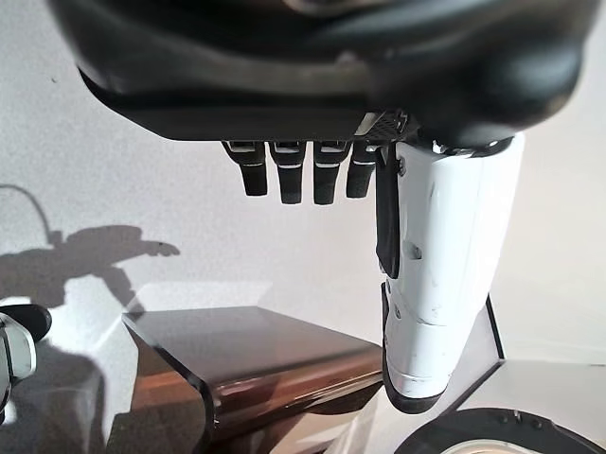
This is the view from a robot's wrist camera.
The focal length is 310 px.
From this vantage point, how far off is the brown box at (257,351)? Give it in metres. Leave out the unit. 0.341
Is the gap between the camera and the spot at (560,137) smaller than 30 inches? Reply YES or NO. NO
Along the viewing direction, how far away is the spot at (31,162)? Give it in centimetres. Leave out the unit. 46.9
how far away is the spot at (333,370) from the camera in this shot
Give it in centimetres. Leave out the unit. 33.1
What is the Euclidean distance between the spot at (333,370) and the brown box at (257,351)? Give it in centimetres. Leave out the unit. 8.6
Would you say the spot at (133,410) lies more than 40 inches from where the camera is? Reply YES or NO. NO
